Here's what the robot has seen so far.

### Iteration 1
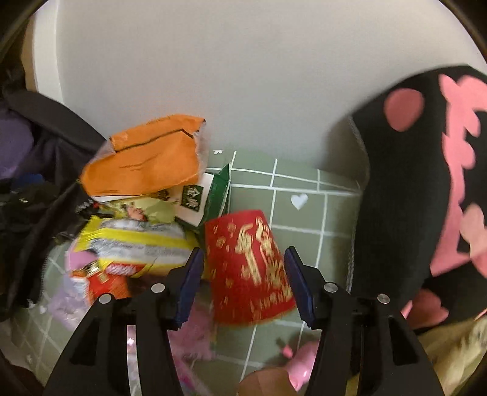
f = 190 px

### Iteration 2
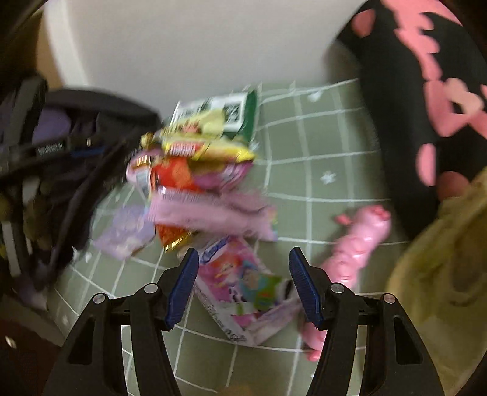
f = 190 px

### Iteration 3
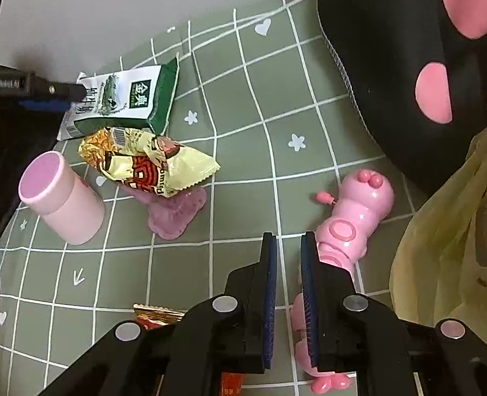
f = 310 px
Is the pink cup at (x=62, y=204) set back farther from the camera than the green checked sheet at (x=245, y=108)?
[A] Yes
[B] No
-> B
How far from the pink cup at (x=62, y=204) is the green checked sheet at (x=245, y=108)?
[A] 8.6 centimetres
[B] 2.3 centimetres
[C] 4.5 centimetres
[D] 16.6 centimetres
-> D
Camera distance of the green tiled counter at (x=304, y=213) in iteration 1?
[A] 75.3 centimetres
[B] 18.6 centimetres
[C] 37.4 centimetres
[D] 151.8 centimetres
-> B
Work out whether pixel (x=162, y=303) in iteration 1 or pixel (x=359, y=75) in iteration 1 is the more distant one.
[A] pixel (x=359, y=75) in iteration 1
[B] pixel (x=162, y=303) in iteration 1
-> A
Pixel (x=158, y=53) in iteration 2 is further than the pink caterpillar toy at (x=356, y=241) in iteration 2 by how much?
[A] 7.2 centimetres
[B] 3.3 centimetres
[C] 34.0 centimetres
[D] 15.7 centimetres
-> A
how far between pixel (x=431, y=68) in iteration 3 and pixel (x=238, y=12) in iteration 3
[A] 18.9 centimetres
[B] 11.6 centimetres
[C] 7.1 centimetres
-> A
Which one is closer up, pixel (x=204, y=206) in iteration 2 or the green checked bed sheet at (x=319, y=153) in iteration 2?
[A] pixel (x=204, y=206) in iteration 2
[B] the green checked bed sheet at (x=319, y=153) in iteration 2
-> A
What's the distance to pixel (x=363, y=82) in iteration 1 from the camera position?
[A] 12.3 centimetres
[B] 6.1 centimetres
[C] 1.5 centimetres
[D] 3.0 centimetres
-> A
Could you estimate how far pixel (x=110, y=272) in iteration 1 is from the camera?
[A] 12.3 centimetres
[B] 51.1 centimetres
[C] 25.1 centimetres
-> A
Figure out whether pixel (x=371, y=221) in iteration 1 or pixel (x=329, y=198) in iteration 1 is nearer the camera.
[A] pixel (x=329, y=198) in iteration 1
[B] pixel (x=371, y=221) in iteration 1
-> B
